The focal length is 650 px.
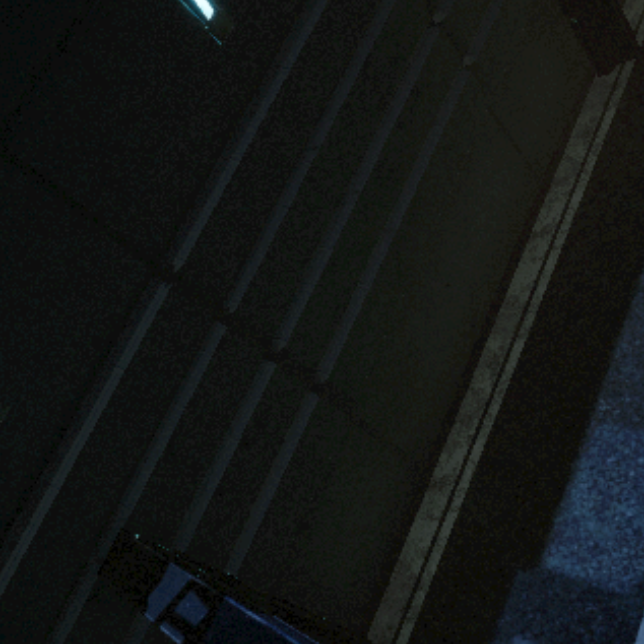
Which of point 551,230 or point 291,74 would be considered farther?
point 551,230

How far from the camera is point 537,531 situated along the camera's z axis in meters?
9.50

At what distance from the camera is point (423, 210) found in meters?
10.6

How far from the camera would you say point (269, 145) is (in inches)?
336

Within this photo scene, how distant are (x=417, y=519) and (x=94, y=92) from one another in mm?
7956

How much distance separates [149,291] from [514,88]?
8.24 m

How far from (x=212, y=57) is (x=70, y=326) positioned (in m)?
3.80

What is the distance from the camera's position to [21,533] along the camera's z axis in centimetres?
649

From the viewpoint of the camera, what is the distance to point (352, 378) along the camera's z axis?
381 inches

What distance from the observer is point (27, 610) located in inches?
253

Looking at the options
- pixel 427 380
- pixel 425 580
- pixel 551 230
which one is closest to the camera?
pixel 425 580

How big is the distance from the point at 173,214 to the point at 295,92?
243 centimetres

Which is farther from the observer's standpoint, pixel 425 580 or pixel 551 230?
pixel 551 230

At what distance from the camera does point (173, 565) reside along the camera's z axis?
6.19 metres

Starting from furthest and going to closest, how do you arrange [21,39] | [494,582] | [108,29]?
[494,582], [108,29], [21,39]

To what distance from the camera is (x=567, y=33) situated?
539 inches

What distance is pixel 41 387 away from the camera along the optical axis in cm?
672

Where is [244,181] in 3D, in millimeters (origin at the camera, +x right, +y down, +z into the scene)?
(-1020, -1750, 8282)

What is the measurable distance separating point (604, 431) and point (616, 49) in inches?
310

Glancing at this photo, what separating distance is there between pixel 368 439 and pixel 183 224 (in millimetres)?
4476

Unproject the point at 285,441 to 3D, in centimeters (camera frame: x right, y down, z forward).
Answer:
(-55, 169, 901)

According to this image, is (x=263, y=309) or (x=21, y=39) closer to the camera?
(x=21, y=39)

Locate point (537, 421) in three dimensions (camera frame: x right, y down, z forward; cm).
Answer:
(323, 157, 1049)
